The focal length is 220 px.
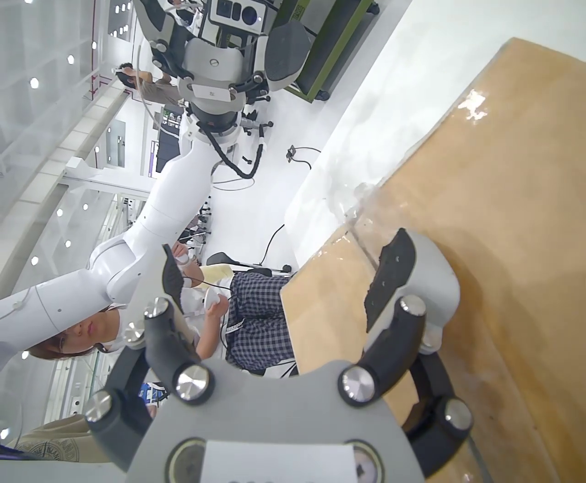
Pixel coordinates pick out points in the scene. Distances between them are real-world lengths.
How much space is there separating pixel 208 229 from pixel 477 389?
424.1 centimetres

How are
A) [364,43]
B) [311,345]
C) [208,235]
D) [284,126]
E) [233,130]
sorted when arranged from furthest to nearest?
1. [208,235]
2. [284,126]
3. [364,43]
4. [233,130]
5. [311,345]

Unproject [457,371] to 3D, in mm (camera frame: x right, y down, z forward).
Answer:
(76, 61, 87)

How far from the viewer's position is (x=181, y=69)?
0.19 meters

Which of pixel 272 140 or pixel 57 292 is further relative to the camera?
pixel 272 140

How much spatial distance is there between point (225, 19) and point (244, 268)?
3.100 feet

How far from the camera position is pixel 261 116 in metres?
2.57

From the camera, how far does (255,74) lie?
0.629 feet

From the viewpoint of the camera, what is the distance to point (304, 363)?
0.604ft

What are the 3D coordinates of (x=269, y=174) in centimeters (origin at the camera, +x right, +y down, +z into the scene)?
(-13.6, -57.4, 218.5)

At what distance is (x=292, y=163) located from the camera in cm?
182.2

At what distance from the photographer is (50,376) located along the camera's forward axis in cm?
308.5

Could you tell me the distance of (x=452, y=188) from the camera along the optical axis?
0.10 m

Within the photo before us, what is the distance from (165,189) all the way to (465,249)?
0.38 metres

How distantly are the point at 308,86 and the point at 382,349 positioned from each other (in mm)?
1676

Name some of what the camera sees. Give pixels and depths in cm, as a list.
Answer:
- shiny tape [359, 204]: 14.6 cm
- box [504, 182]: 7.9 cm

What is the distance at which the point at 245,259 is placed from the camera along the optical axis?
2355mm

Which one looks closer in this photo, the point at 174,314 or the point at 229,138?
the point at 174,314
